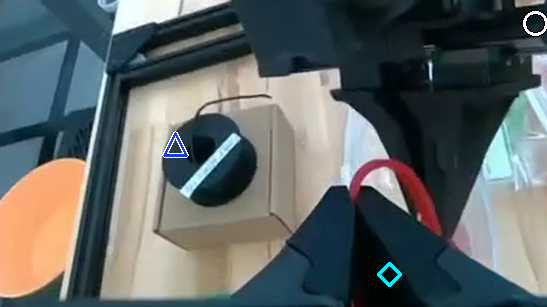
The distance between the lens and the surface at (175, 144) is 376 mm.
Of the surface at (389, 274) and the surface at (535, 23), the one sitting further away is the surface at (535, 23).
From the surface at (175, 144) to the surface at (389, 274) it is 319 mm.
